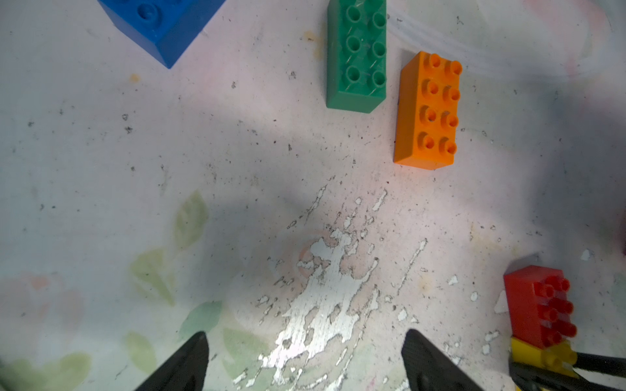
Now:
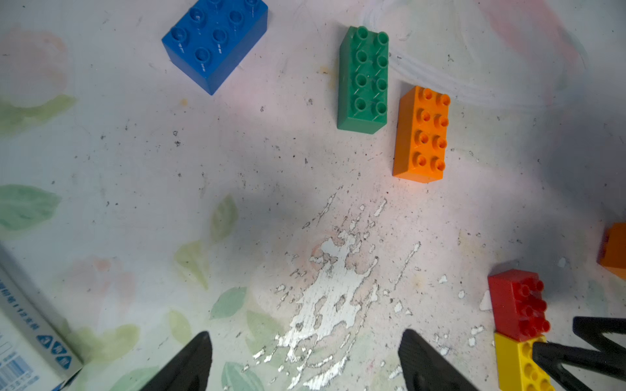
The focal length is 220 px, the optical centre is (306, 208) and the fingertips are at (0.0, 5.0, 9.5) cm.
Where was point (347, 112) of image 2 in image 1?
[337, 84]
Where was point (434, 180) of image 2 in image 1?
[442, 166]
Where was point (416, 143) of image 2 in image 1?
[421, 121]
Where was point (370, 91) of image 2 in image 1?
[365, 60]
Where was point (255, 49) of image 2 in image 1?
[222, 10]
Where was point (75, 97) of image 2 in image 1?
out of view
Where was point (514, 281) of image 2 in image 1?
[535, 280]
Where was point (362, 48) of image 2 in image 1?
[354, 4]
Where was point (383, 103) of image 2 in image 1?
[382, 72]
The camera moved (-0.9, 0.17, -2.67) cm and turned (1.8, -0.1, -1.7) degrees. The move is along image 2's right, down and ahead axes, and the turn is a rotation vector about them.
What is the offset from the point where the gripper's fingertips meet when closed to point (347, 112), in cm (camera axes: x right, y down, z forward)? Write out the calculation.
Match in image 1: (337, 84)
Lens distortion: small
Corrected for the turn = (337, 84) rotated by (-1.8, 0.1, 1.7) degrees = (340, 94)
Shift in y = 94 - 112 = -18 px
Pixels from centre = 94 - 208 = -114 px
Depth = (focal length * move down - pixels from centre * move ahead) / shift = (220 * 0.17 - (-114) * (-2.67)) / (-18) = (37.4 - 304.38) / (-18) = -266.98 / (-18) = 14.8 cm
Right of the camera ~ 2.8 cm
Down from the camera ~ -6.1 cm
From the fingertips = (right, down, depth) - fingertips = (2.8, -6.1, 14.8) - (0.0, 5.0, 9.5) = (2.8, -11.1, 5.3) cm
Would closing now pinch that exact spot? no
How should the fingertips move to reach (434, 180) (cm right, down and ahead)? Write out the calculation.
Match in image 1: (442, 166)
Lens distortion: small
Corrected for the turn = (442, 166) rotated by (-1.8, 0.1, 1.7) degrees = (443, 177)
Shift in x = 443 - 434 = 9 px, too small to triangulate
Estimated depth ~ 17.5 cm
Right of the camera ~ 10.3 cm
Down from the camera ~ -2.1 cm
From the fingertips = (right, down, depth) - fingertips = (10.3, -2.1, 17.5) - (0.0, 5.0, 9.5) = (10.3, -7.1, 8.0) cm
Would closing now pinch that exact spot? no
